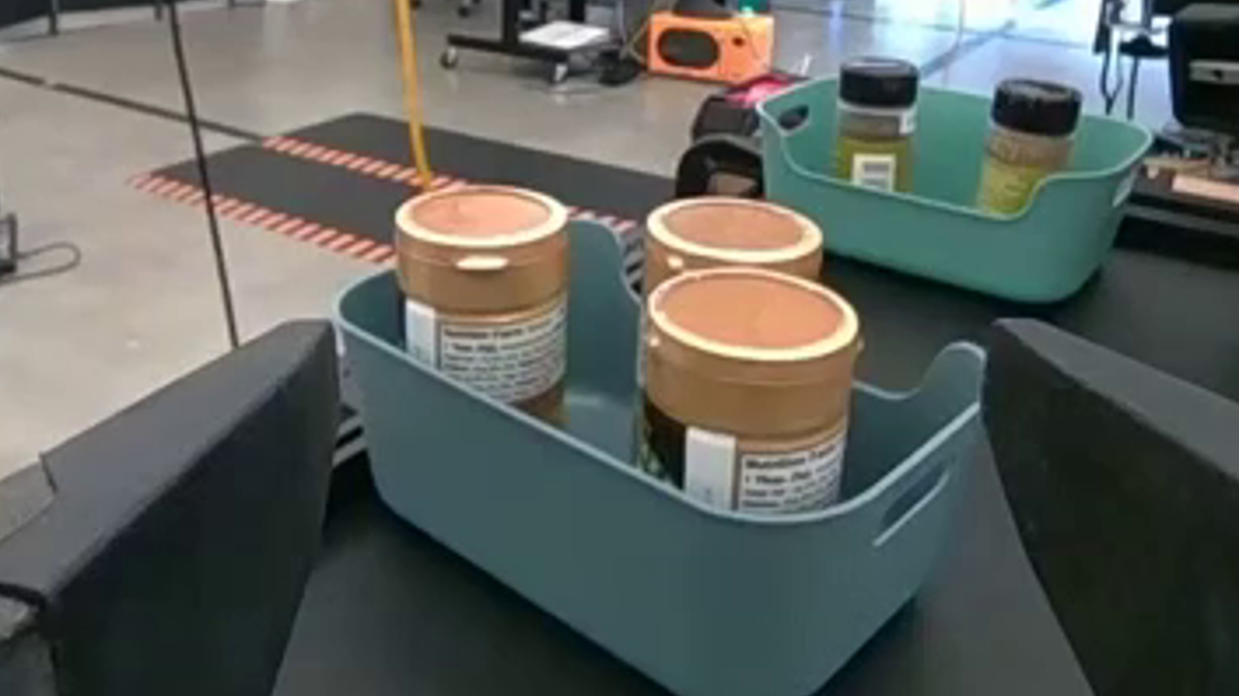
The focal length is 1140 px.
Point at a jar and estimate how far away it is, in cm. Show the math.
Position in the image: (1037, 106)
Endpoints: (1017, 214), (1040, 83)
Size in the image = √((1040 - 1017)² + (214 - 83)²) = 133 px
Actual size ≈ 7.1 cm
Depth = focal length × actual size / size in the image = 1140 × 7.1 / 133 = 60.9 cm
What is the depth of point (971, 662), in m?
0.347
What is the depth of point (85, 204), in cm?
318.4
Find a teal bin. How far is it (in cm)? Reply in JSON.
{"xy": [1020, 260], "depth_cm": 58.7}
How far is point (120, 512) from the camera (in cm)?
6.9
